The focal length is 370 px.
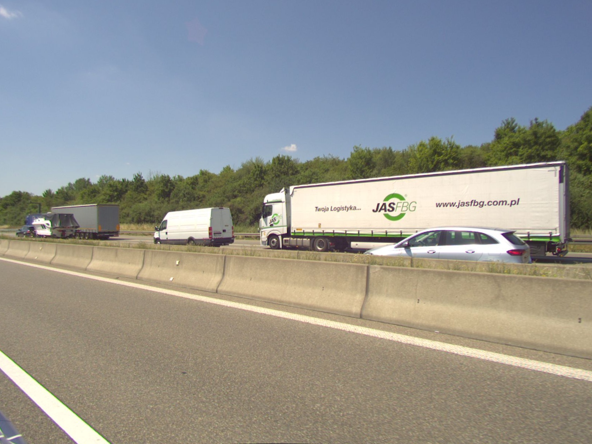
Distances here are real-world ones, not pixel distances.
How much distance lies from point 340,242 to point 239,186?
3804 centimetres

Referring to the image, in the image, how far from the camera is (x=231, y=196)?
185 feet

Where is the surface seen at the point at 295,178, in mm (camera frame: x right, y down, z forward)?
(-107, -6073, 52682)

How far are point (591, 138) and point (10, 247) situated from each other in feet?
140

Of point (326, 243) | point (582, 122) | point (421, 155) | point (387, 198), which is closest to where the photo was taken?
point (387, 198)

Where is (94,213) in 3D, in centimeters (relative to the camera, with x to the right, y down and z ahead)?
(-2261, -90, 4028)

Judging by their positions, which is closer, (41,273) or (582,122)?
(41,273)

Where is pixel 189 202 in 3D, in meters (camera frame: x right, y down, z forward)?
(-18.36, -3.19, 63.01)

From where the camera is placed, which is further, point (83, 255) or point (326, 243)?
point (326, 243)

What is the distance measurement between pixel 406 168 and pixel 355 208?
26.1 metres

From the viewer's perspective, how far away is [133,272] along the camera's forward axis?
405 inches

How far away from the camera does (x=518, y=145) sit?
3771cm

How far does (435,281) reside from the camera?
5.33 meters

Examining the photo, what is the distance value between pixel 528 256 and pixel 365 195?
1141 centimetres

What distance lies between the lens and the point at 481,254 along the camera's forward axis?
30.2 ft

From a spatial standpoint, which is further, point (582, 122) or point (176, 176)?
point (176, 176)

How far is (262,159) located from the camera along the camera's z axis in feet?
223

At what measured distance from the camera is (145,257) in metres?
10.2

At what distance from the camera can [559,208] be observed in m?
14.6

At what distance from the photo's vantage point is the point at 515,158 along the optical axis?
35814mm

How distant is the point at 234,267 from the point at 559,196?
13.4 m

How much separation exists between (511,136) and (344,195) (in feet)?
87.6

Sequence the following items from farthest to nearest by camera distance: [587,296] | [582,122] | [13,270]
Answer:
[582,122]
[13,270]
[587,296]
